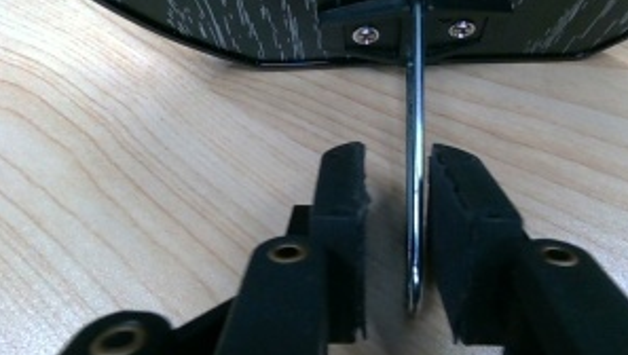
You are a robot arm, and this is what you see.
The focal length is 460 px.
Input: Need the farther of the thin metal rod at (417, 127) and pixel (500, 98) from the camera.
Output: pixel (500, 98)
Input: How far does the camera sit from pixel (345, 113)? A rough figure will do.
Output: approximately 129 mm
Input: Checking: how far is pixel (330, 75) from my camera right now? A rough figure will do.
Output: approximately 136 mm
Input: camera to pixel (622, 36) distance pls
A rough figure will do.
Output: approximately 119 mm
